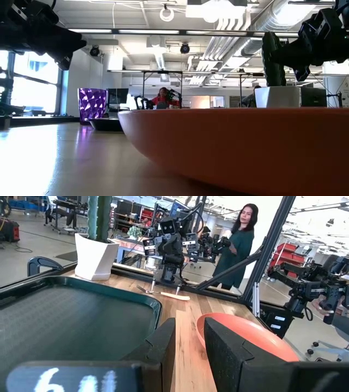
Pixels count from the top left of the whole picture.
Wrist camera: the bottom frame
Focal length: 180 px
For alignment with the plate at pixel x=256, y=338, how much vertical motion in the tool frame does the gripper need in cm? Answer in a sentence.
In the wrist view, the vertical jog that puts the tool tip in line with the plate at pixel x=256, y=338 is 21.9cm down.
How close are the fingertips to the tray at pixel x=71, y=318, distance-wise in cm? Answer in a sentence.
From the end effector fingertips to the tray at pixel x=71, y=318 it is 37.6cm.
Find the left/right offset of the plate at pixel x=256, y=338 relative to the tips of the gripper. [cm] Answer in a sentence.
Compared with the fingertips, the plate at pixel x=256, y=338 sits off to the side by 21.0cm right.
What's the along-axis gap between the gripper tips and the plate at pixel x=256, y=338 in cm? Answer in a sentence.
In the gripper's forward direction, the gap from the tips to the plate at pixel x=256, y=338 measures 31.6cm.
